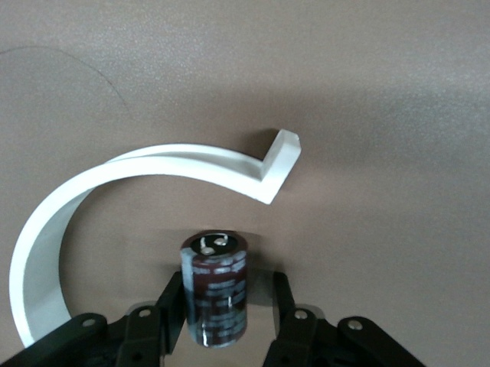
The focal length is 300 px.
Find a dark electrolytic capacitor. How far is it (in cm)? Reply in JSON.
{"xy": [213, 255], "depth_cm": 12.5}
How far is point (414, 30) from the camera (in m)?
0.12
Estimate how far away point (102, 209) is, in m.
0.15
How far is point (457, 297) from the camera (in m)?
0.15
